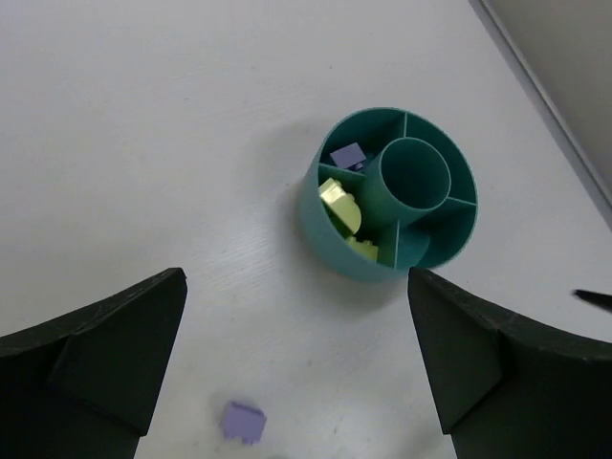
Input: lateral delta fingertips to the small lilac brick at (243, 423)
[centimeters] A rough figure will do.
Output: left by 5 cm
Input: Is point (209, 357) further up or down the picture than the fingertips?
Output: down
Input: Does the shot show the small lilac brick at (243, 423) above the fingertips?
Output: no
